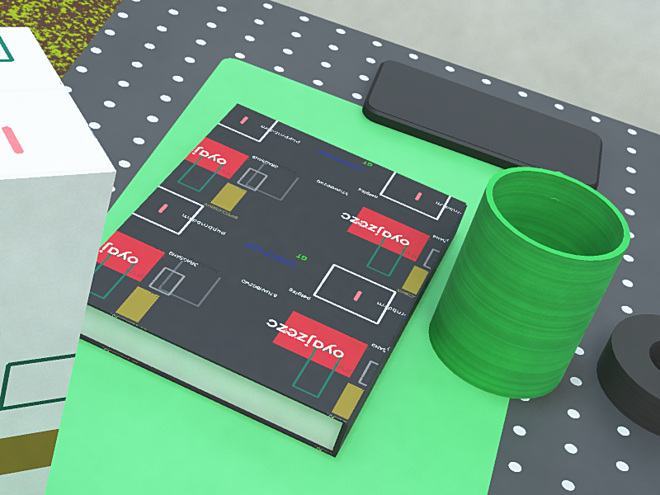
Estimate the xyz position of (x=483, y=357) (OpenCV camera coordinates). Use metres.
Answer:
(0.069, 0.050, 0.639)

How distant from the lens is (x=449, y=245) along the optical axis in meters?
0.729

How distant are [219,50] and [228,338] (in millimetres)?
282

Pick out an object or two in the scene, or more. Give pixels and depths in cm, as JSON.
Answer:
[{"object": "mug", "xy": [525, 285], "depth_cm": 61.2}]

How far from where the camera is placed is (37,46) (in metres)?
0.387

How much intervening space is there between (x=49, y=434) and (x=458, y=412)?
10.50 inches

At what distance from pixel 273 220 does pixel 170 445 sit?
14.6 centimetres

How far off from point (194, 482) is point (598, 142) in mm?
398

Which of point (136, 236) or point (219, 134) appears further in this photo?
point (219, 134)

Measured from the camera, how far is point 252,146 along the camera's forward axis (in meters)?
0.720

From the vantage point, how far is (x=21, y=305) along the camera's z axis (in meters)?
0.366

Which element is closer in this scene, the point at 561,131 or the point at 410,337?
the point at 410,337

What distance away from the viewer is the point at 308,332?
61.4 centimetres

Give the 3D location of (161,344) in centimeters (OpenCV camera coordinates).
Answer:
(-7.1, 4.1, 59.0)

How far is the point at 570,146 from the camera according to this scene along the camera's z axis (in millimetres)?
837

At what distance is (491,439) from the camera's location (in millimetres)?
622

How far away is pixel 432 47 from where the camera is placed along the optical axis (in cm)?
102.1

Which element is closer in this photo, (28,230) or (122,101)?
(28,230)
